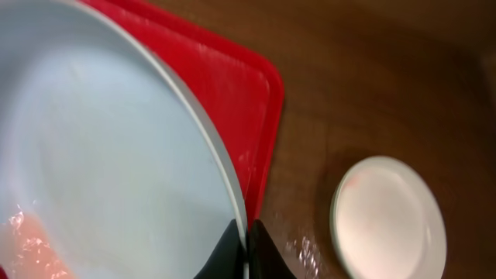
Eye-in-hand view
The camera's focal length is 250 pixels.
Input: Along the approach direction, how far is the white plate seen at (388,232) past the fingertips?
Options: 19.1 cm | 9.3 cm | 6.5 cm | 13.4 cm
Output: 19.1 cm
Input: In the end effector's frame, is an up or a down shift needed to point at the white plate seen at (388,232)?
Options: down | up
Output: down
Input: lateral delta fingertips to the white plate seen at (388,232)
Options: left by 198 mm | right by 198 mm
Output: right by 198 mm
